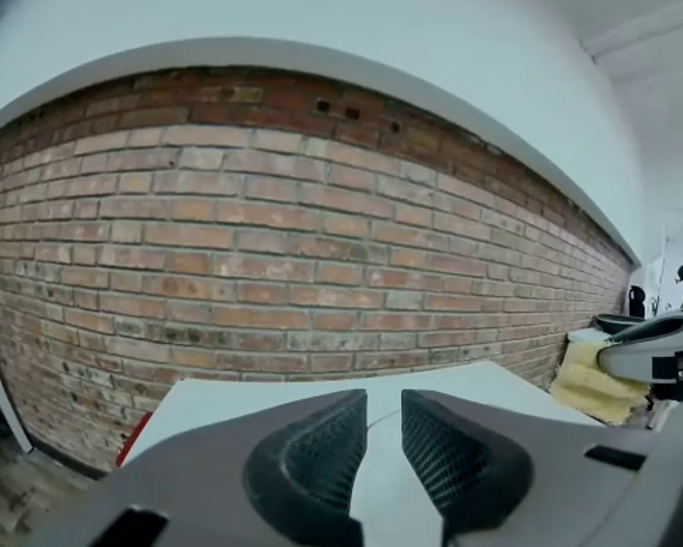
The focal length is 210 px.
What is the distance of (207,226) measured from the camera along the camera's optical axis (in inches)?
17.86

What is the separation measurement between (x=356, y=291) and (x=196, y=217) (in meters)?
0.414

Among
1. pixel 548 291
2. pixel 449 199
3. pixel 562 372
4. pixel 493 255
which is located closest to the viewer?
pixel 562 372

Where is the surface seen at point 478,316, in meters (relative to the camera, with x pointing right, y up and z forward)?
(0.454, -0.143, 0.610)

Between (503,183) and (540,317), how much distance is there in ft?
2.060

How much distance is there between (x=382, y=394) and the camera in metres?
0.385

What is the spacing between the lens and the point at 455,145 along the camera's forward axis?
1.742 feet

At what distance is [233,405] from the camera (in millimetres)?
323

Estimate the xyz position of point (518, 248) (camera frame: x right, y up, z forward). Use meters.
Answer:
(0.647, 0.102, 0.618)

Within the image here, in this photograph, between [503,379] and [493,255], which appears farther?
[493,255]

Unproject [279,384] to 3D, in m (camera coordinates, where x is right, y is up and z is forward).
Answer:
(-0.131, -0.221, 0.401)

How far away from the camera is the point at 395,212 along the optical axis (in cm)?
52.4

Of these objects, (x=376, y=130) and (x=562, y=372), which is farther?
(x=376, y=130)

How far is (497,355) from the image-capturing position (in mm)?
655

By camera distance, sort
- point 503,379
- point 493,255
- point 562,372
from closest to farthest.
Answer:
1. point 562,372
2. point 503,379
3. point 493,255

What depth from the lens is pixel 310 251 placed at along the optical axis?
499mm

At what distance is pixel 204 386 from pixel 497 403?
0.592 meters

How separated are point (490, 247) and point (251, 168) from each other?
721 mm

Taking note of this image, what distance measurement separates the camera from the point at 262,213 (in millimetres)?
472

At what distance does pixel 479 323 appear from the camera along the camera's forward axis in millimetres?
615

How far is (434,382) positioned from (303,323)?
0.341 meters

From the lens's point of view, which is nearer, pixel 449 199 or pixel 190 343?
pixel 190 343

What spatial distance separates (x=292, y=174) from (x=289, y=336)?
0.380 meters
